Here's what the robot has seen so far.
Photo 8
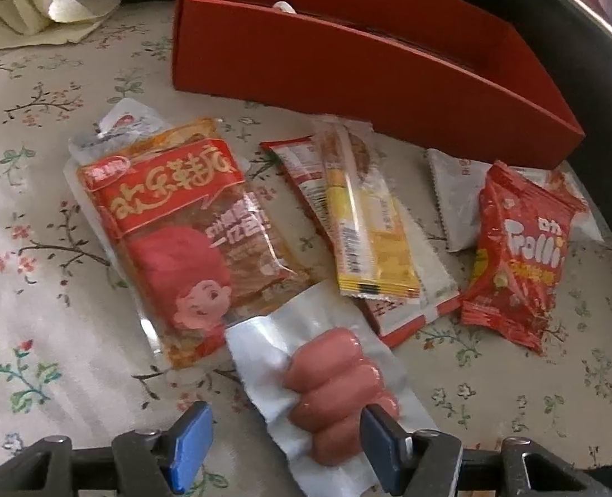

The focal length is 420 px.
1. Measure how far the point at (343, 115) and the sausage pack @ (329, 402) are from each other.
about 17.7 centimeters
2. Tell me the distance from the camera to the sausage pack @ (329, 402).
about 15.2 centimeters
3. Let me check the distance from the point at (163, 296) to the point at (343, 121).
about 14.6 centimeters
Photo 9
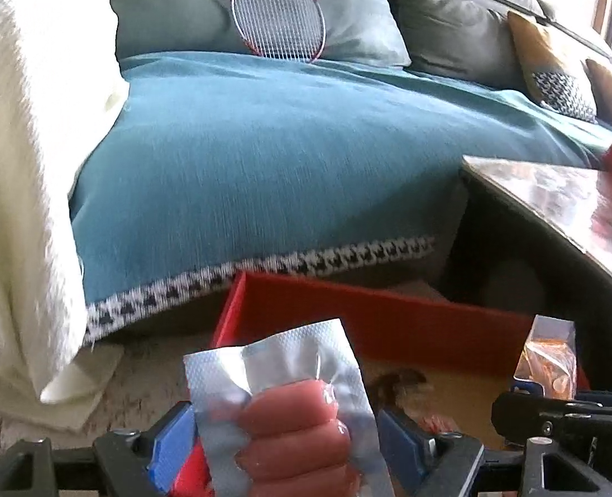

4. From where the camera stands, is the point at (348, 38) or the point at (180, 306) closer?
the point at (180, 306)
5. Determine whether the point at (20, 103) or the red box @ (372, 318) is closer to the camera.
the point at (20, 103)
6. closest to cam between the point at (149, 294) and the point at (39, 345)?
the point at (39, 345)
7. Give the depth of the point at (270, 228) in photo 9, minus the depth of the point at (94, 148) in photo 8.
11.8 centimeters
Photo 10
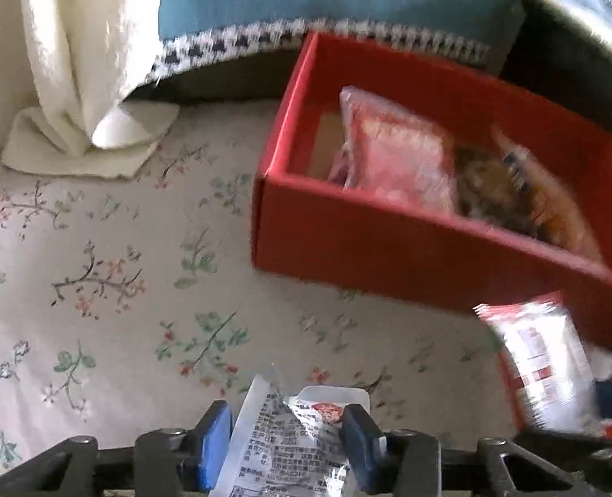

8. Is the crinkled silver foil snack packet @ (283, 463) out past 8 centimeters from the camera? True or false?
true
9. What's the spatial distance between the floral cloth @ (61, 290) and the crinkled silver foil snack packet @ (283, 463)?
about 14.8 centimeters
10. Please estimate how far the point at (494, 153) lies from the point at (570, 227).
about 11.9 centimeters
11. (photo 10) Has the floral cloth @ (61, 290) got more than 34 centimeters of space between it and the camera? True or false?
false
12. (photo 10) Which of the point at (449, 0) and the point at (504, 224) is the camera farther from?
the point at (449, 0)
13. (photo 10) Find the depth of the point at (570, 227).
about 21.9 centimeters
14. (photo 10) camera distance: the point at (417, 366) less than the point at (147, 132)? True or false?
true
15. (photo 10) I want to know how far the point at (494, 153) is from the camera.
about 31.9 centimeters
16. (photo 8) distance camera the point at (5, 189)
about 17.2 centimeters
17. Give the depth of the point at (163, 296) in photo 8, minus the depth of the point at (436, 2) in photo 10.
-14.0 centimeters
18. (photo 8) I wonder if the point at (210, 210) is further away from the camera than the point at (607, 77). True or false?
false
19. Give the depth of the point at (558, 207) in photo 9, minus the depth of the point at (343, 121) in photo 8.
9.1 centimeters
